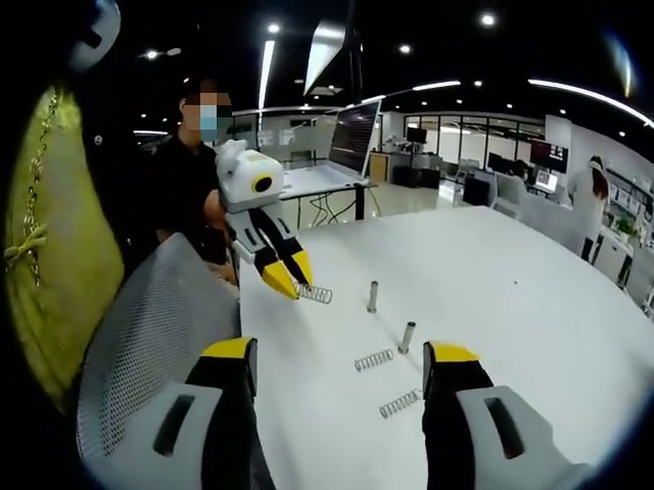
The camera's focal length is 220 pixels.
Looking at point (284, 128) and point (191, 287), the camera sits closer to point (191, 287).
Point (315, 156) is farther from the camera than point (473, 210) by 435.2 centimeters.
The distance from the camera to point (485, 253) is 52.2 centimeters.
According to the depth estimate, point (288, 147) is 507.6 centimeters from the camera.
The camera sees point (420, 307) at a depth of 35.4 centimeters.
